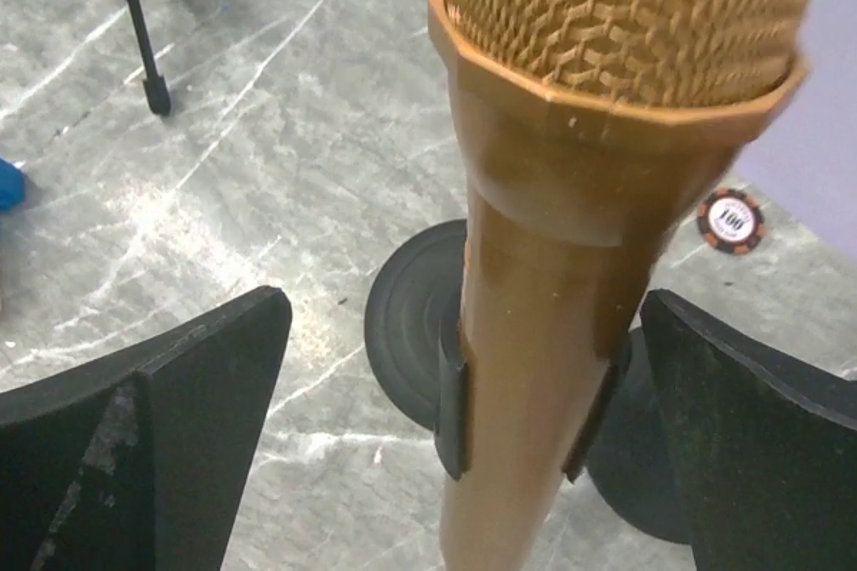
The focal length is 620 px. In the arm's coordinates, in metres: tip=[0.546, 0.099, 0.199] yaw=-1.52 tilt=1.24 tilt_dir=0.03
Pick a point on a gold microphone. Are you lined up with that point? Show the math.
Gold microphone: pixel (618, 2)
Where the gripper would land if lowered straight down: (460, 302)
Error right in the picture ≈ 0.014 m
Error up in the picture ≈ 0.010 m
Picture right, in the arm's axes = (cos(yaw), sin(yaw)) = (cos(-1.52), sin(-1.52)) = (0.051, -0.999)
Picture up, in the arm's axes = (-sin(yaw), cos(yaw)) = (0.999, 0.051)
Move = error right × picture right + error up × picture up = 0.014 × (0.051, -0.999) + 0.010 × (0.999, 0.051) = (0.011, -0.013) m
Target = tip + move = (0.546, 0.099) + (0.011, -0.013) = (0.557, 0.086) m
Distance to move = √(0.011² + (-0.013)²) = 0.017 m
Lined up (within 0.02 m)? 0.017 < 0.02, so yes
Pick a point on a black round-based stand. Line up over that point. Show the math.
Black round-based stand: pixel (417, 285)
Where the gripper would land if lowered straight down: (460, 302)
Error right in the picture ≈ -0.018 m
Error up in the picture ≈ 0.050 m
Picture right, in the arm's axes = (cos(yaw), sin(yaw)) = (cos(-1.52), sin(-1.52)) = (0.051, -0.999)
Picture up, in the arm's axes = (-sin(yaw), cos(yaw)) = (0.999, 0.051)
Move = error right × picture right + error up × picture up = -0.018 × (0.051, -0.999) + 0.050 × (0.999, 0.051) = (0.049, 0.021) m
Target = tip + move = (0.546, 0.099) + (0.049, 0.021) = (0.595, 0.120) m
Distance to move = √(0.049² + 0.021²) = 0.053 m
Lined up before moving (within 0.02 m)? 0.053 ≥ 0.02, so no
